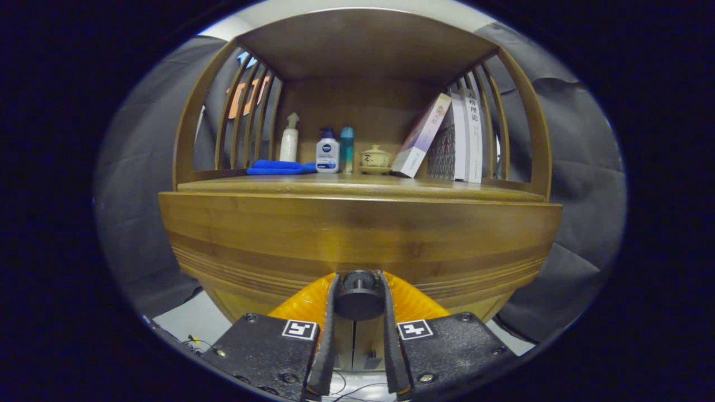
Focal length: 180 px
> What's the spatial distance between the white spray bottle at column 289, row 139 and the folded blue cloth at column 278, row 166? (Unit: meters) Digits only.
0.131
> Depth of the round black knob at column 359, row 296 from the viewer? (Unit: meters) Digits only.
0.103
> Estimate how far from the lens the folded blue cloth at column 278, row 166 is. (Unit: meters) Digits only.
0.346
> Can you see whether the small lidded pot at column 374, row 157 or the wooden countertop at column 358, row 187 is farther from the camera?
small lidded pot
